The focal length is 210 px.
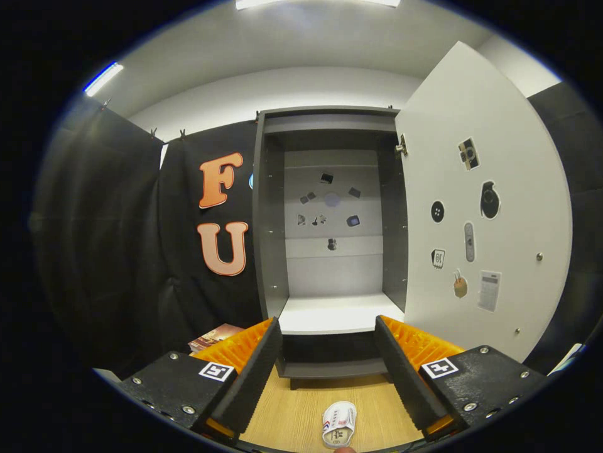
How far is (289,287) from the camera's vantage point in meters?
0.668

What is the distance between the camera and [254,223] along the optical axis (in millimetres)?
408

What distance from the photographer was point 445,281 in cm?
25.8

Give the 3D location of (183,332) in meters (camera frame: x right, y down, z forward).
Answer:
(-0.632, 0.600, 0.791)

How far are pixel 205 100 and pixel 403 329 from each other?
1.558 metres

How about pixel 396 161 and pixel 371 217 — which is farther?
pixel 371 217

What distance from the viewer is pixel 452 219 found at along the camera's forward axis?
0.245 meters

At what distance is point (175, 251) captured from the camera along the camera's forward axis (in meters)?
0.841

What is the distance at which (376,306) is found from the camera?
1.652ft

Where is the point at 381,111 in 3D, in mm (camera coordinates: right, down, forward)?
(180, -324, 395)

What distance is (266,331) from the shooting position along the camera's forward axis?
0.125 m

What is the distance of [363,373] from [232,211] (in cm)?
82.8

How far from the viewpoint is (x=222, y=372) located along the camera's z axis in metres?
0.065

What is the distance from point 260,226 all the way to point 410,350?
37.7cm

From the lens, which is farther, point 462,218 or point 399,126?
point 399,126

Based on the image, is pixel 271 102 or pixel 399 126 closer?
pixel 399 126

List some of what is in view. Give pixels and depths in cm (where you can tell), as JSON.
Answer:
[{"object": "book", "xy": [215, 336], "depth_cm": 65.8}, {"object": "hinge", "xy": [401, 148], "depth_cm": 38.5}, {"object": "wooden floor", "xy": [292, 412]}, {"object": "pale shelf", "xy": [333, 313], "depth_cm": 49.1}, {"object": "cabinet", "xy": [264, 214], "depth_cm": 44.8}]

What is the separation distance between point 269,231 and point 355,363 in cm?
50.1
